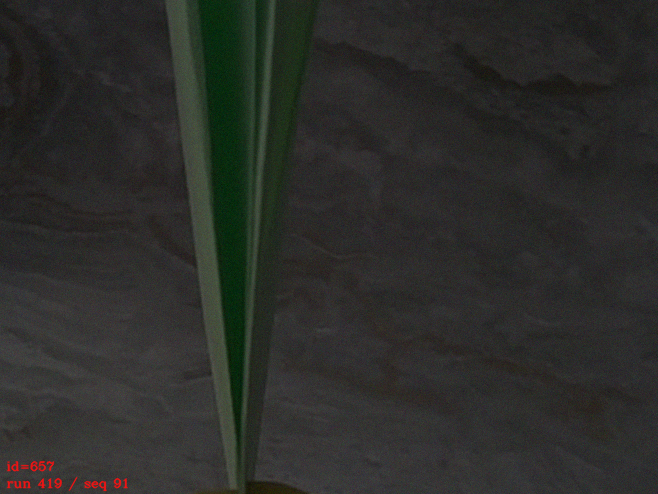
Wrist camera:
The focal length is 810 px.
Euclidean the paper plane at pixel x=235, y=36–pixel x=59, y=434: 21.3 cm
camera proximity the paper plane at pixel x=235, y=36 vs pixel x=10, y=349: the paper plane at pixel x=235, y=36
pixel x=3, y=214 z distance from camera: 26.8 cm
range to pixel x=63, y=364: 26.2 cm
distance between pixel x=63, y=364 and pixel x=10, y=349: 2.2 cm
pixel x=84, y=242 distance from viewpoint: 25.8 cm
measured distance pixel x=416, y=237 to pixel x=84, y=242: 10.8 cm
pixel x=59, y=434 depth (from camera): 26.3 cm
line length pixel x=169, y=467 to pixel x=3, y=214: 10.3 cm
